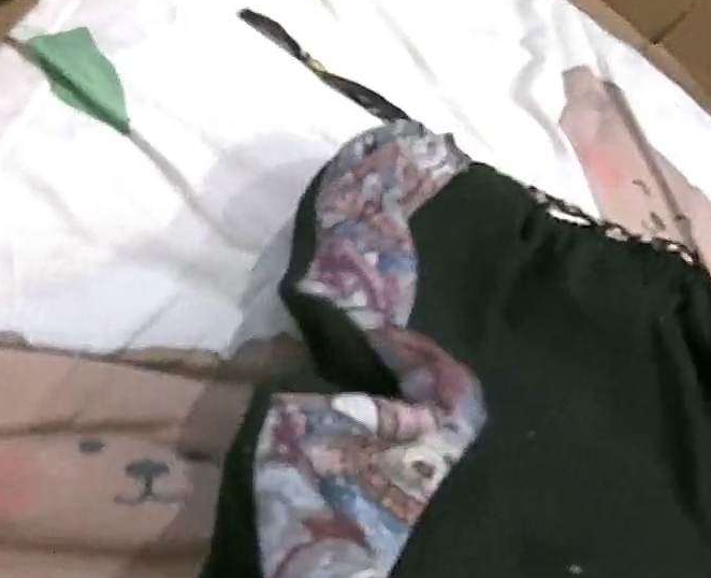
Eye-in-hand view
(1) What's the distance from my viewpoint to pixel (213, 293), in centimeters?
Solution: 36.7
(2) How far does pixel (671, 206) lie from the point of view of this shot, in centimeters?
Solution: 59.2
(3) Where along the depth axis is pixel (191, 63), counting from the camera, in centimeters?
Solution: 42.8
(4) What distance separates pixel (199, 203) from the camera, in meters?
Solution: 0.388
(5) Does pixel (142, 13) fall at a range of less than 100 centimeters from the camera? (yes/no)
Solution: Yes
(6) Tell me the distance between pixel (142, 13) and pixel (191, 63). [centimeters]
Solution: 4.7
